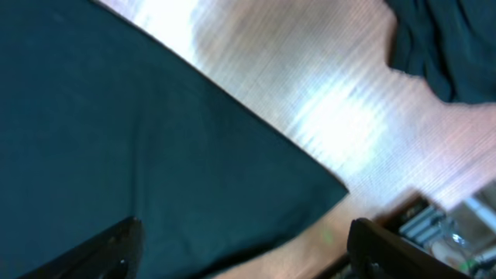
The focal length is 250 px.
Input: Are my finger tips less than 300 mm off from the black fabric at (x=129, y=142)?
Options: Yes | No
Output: Yes
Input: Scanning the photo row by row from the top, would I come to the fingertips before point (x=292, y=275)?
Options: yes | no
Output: yes
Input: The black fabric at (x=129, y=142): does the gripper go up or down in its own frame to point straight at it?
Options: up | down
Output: down
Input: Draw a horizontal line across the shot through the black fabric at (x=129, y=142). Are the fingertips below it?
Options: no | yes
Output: yes
